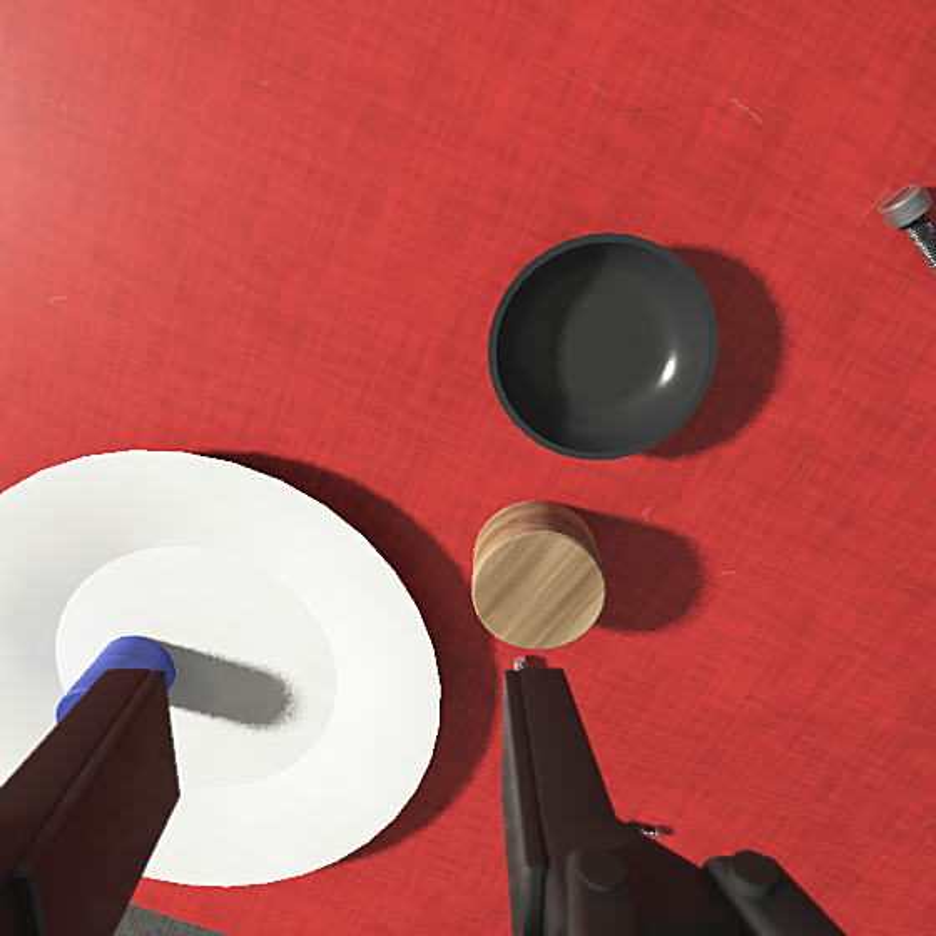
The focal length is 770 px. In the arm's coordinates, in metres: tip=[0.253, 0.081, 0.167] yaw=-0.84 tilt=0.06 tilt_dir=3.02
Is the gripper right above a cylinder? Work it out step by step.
Cylinder: pixel (537, 575)
Spot straight below the gripper: (432, 404)
Offset right in the picture ≈ 0.042 m
Offset up in the picture ≈ -0.058 m
Picture right, in the arm's axes = (cos(yaw), sin(yaw)) = (cos(-0.84), sin(-0.84)) = (0.667, -0.745)
Picture up, in the arm's axes = (-sin(yaw), cos(yaw)) = (0.745, 0.667)
Move = offset right * picture right + offset up * picture up = 0.042 * (0.667, -0.745) + (-0.058) * (0.745, 0.667) = (-0.015, -0.070) m
Target = tip + move = (0.253, 0.081) + (-0.015, -0.070) = (0.238, 0.011) m
Length of the move = sqrt((-0.015)^2 + (-0.070)^2) = 0.072 m
Lined up (within 0.02 m)? 0.072 >= 0.02, so no
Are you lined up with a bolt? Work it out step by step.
Bolt: pixel (649, 829)
Spot straight below the gripper: (432, 404)
Offset right in the picture ≈ 0.103 m
Offset up in the picture ≈ -0.208 m
Picture right, in the arm's axes = (cos(yaw), sin(yaw)) = (cos(-0.84), sin(-0.84)) = (0.667, -0.745)
Picture up, in the arm's axes = (-sin(yaw), cos(yaw)) = (0.745, 0.667)
Move = offset right * picture right + offset up * picture up = 0.103 * (0.667, -0.745) + (-0.208) * (0.745, 0.667) = (-0.086, -0.215) m
Target = tip + move = (0.253, 0.081) + (-0.086, -0.215) = (0.167, -0.134) m
Length of the move = sqrt((-0.086)^2 + (-0.215)^2) = 0.232 m
Lined up (within 0.02 m)? 0.232 >= 0.02, so no
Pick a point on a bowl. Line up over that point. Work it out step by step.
Bowl: pixel (602, 346)
Spot straight below the gripper: (432, 404)
Offset right in the picture ≈ 0.065 m
Offset up in the picture ≈ 0.024 m
Picture right, in the arm's axes = (cos(yaw), sin(yaw)) = (cos(-0.84), sin(-0.84)) = (0.667, -0.745)
Picture up, in the arm's axes = (-sin(yaw), cos(yaw)) = (0.745, 0.667)
Move = offset right * picture right + offset up * picture up = 0.065 * (0.667, -0.745) + 0.024 * (0.745, 0.667) = (0.061, -0.032) m
Target = tip + move = (0.253, 0.081) + (0.061, -0.032) = (0.314, 0.049) m
Length of the move = sqrt(0.061^2 + (-0.032)^2) = 0.069 m
Lined up already (within 0.02 m)? 0.069 >= 0.02, so no
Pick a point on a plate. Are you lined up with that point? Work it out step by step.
Plate: pixel (246, 646)
Spot straight below the gripper: (432, 404)
Offset right in the picture ≈ -0.082 m
Offset up in the picture ≈ -0.111 m
Picture right, in the arm's axes = (cos(yaw), sin(yaw)) = (cos(-0.84), sin(-0.84)) = (0.667, -0.745)
Picture up, in the arm's axes = (-sin(yaw), cos(yaw)) = (0.745, 0.667)
Move = offset right * picture right + offset up * picture up = -0.082 * (0.667, -0.745) + (-0.111) * (0.745, 0.667) = (-0.137, -0.013) m
Target = tip + move = (0.253, 0.081) + (-0.137, -0.013) = (0.116, 0.068) m
Length of the move = sqrt((-0.137)^2 + (-0.013)^2) = 0.138 m
Lined up (within 0.02 m)? 0.138 >= 0.02, so no
